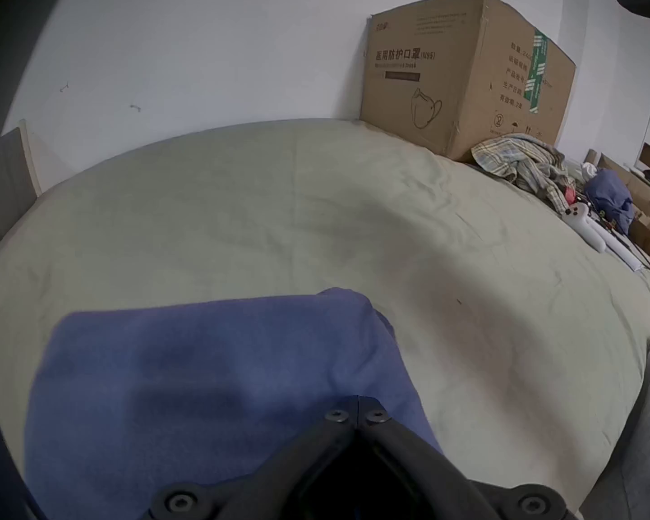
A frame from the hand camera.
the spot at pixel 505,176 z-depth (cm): 47.4
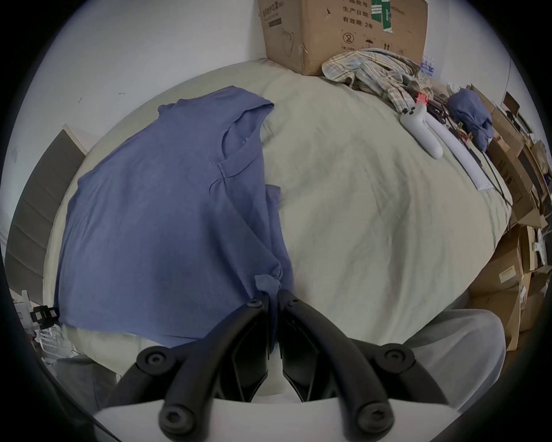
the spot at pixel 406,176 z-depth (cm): 15.2
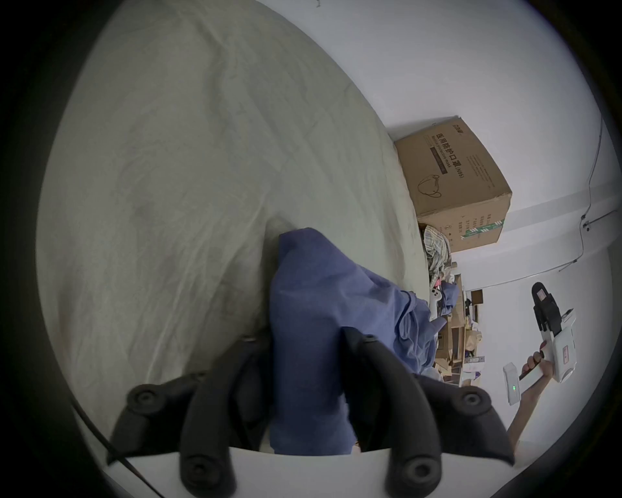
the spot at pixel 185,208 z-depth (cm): 7.4
